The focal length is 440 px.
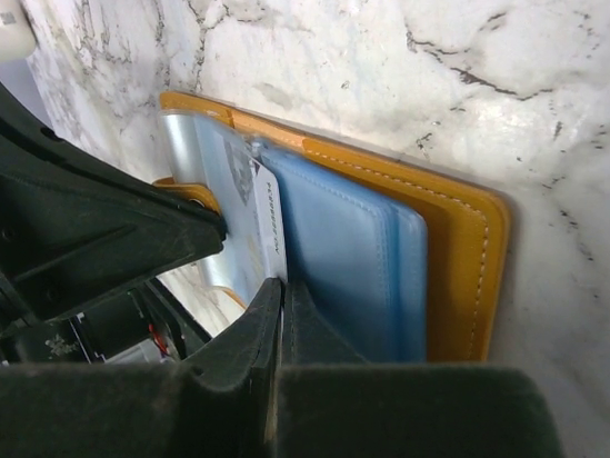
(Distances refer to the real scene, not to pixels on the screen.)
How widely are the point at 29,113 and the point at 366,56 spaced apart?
152 millimetres

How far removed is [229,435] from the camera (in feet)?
0.165

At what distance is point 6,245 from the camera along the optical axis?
0.163 m

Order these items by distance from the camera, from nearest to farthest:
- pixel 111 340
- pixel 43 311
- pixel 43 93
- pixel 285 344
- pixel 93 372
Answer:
1. pixel 93 372
2. pixel 285 344
3. pixel 43 311
4. pixel 111 340
5. pixel 43 93

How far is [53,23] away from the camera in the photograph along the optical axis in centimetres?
33.4

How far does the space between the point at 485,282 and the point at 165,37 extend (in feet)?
0.513

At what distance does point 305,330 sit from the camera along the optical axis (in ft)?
0.310

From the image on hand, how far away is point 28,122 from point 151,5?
6.8 cm

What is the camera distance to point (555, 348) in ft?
0.277

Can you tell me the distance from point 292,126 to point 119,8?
136 millimetres

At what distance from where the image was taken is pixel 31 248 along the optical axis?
170mm

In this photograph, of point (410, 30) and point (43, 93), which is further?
point (43, 93)

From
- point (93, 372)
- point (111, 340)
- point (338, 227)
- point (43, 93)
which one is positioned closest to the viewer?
point (93, 372)

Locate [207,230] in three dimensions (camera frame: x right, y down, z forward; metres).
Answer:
(-0.041, 0.001, 0.184)

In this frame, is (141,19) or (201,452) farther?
(141,19)

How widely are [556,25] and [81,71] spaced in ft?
1.116

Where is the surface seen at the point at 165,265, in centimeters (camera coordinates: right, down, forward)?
(-6.0, 1.5, 18.6)

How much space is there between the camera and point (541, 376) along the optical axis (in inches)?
3.52

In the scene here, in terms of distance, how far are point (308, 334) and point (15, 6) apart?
18.83 inches

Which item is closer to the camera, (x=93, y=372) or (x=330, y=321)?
(x=93, y=372)

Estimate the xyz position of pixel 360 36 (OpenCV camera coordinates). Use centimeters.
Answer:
(1.2, -4.1, 9.3)

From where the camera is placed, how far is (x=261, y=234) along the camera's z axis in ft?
0.486

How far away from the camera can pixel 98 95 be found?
1.000ft
